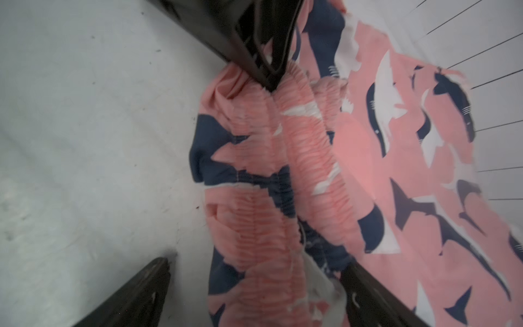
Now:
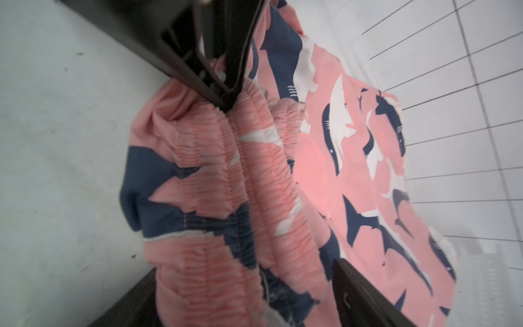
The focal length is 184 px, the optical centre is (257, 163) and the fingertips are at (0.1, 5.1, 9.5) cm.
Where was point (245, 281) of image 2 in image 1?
[285, 227]
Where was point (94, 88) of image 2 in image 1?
[168, 76]
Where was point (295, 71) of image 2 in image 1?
[337, 51]
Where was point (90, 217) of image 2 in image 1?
[168, 173]
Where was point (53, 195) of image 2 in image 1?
[145, 155]
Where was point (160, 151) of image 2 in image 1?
[219, 121]
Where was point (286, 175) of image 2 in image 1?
[325, 144]
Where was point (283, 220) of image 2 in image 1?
[321, 182]
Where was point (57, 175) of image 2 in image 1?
[147, 140]
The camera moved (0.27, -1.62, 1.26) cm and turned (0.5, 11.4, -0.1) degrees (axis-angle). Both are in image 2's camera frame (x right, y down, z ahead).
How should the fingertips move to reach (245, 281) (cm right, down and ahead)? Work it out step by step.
Match in image 1: (285, 227)
Lens distortion: small
Without the rotation = (285, 227) rotated by (-0.5, -11.4, 0.1) degrees = (248, 228)
Disparity in y = 228 - 281 = -53 px
Pixels from centre = 228 - 163 = 65 px
Depth = (focal length * move down - pixels from centre * move ahead) / disparity = (184 * (-1.62) - 65 * 1.26) / (-53) = (-298.08 - 81.9) / (-53) = -379.98 / (-53) = 7.2 cm
Right of the camera ~ -0.5 cm
Down from the camera ~ 4.3 cm
Offset = (right, down, depth) - fingertips = (-0.5, 4.3, 7.2) - (0.1, 5.1, 9.5) = (-0.6, -0.8, -2.3) cm
Between the fingers? maybe
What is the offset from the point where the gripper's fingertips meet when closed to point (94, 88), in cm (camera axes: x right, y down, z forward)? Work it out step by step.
Match in image 1: (168, 76)
Lens distortion: small
Without the rotation = (168, 76) rotated by (-0.5, -11.4, 0.1) degrees = (118, 67)
Disparity in x = 118 - 94 = 24 px
Pixels from centre = 118 - 257 = -139 px
Depth = (focal length * move right - pixels from centre * move ahead) / disparity = (184 * 0.27 - (-139) * 1.26) / 24 = (49.68 - (-175.14)) / 24 = 224.82 / 24 = 9.4 cm
Right of the camera ~ -8.3 cm
Down from the camera ~ -3.6 cm
Offset = (right, down, depth) - fingertips = (-8.3, -3.6, 9.4) - (0.1, 5.1, 9.5) = (-8.4, -8.7, -0.1) cm
Between the fingers? no
